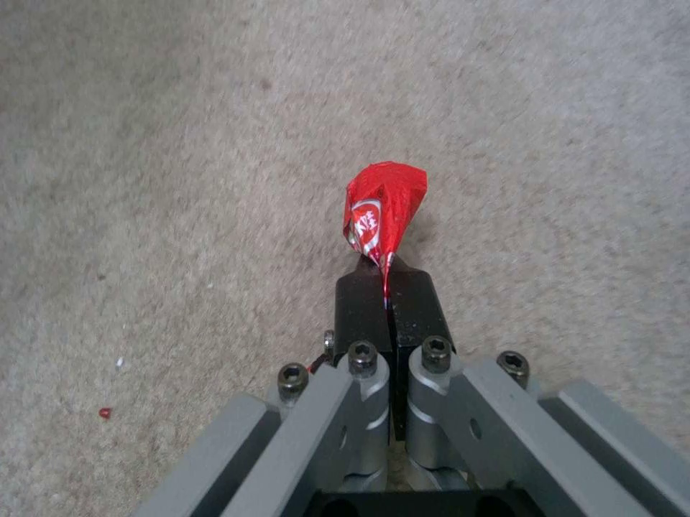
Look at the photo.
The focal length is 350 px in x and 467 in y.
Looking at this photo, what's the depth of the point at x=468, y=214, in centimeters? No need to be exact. 15
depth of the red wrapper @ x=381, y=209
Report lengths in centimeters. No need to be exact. 13
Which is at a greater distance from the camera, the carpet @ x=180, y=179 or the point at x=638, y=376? carpet @ x=180, y=179
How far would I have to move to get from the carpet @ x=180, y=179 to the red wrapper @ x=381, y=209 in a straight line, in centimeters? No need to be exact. 9
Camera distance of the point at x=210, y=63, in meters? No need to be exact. 0.19
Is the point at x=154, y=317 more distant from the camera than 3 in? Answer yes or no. yes
